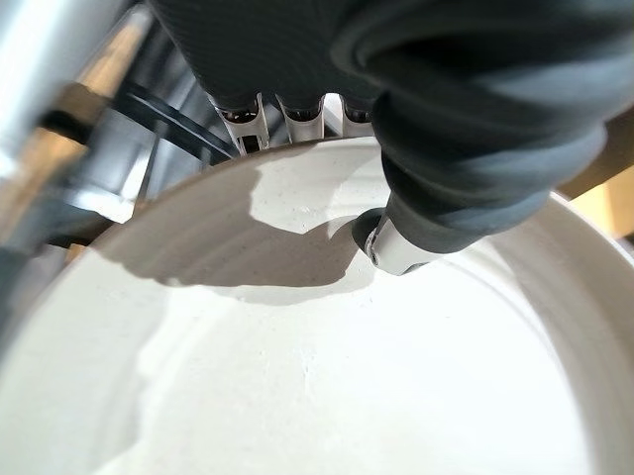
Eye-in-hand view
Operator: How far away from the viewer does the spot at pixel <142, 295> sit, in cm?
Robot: The spot at pixel <142, 295> sits about 12.3 cm away.
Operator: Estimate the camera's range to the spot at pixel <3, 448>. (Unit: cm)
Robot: Depth: 9.9 cm.
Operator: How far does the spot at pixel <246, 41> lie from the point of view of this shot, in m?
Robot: Somewhere near 0.072 m.
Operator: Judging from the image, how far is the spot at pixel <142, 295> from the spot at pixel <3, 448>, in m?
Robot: Estimated: 0.062 m.
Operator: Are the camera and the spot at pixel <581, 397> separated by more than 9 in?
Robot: No.
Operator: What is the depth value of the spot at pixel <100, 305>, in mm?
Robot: 118 mm, roughly.
